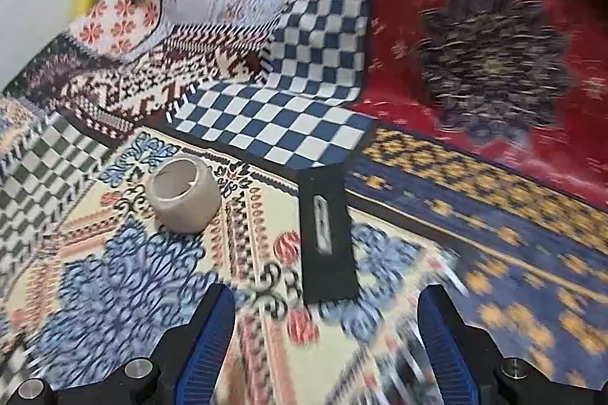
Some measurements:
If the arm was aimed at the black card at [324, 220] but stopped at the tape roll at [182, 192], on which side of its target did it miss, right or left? left
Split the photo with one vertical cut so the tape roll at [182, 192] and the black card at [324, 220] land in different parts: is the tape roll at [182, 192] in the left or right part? left
